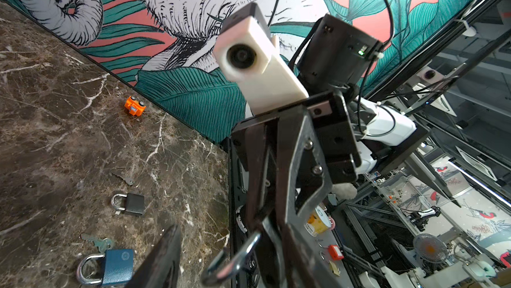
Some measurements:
In pixel coordinates where y counts downward from the top row, which of the blue padlock seen at (118, 266) or the black padlock seen at (133, 204) has the smaller y value?
the black padlock

Which direction, left or right, do you sweep the blue padlock seen at (118, 266) to get it farther from the gripper, as the camera sees it?
left

